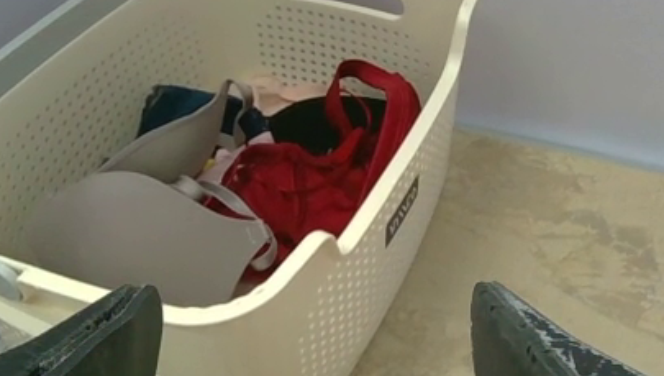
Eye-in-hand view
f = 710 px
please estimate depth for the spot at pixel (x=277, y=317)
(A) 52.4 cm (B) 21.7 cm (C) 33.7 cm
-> (C)
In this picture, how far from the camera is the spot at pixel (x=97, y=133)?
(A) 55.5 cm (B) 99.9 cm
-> (A)
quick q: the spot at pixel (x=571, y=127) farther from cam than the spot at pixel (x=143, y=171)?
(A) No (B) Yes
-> (B)
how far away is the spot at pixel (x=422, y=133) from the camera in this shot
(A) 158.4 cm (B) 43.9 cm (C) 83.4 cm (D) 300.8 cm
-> (B)
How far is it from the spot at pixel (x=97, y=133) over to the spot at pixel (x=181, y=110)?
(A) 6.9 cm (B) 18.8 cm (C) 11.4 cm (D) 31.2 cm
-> (A)
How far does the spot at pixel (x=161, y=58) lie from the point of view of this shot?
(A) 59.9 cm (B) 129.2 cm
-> (A)
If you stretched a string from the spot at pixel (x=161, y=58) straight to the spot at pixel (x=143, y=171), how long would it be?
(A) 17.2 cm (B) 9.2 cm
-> (A)
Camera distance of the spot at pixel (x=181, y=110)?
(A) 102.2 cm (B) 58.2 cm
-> (B)
